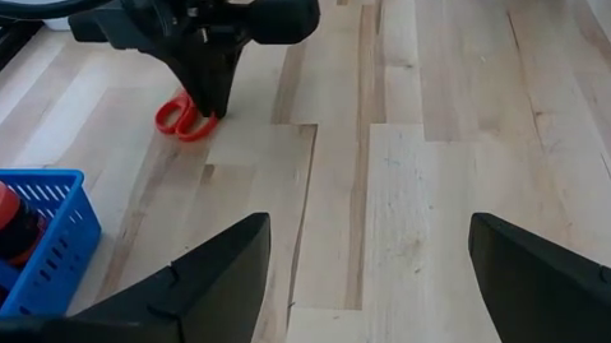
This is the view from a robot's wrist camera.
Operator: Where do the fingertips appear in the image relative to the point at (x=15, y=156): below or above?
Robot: Below.
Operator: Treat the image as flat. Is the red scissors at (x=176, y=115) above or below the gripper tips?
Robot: Above.
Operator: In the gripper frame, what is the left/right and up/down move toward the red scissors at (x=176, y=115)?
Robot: 15.5 cm to the left, 3.7 cm down.
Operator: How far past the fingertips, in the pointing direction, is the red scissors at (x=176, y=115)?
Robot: 26.9 cm.
